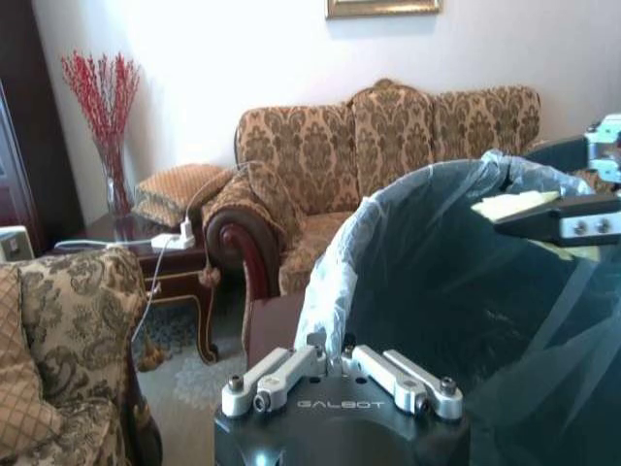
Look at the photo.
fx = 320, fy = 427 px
What distance is the trash bin seen at x=437, y=291 from the camera at, in m? Roughly is fine. Just the number.
0.3
Where along the depth axis is the spot at x=498, y=41, counting from the camera, in m? Roughly is fine. Just the number.
2.4
Is the camera closer to the spot at x=515, y=341 than to the spot at x=252, y=246? True or false?
True
quick q: the yellowish paper scrap seen at x=509, y=204 under 0.19 m from the cam? True or false?
False
What's the depth to the spot at x=333, y=128, in m? Roughly is fine. Just the number.
2.1
Distance of the spot at x=96, y=179 from the lens, in m? Roughly is fine. Just the number.
2.2
Is the spot at x=147, y=31 more remote from the camera than the spot at x=325, y=366? True or false?
True
Estimate the real-world distance between the spot at x=515, y=341 and the yellowish paper scrap seen at x=509, y=204. Report lengths in m. Roughly is fine. Just the number.
0.1
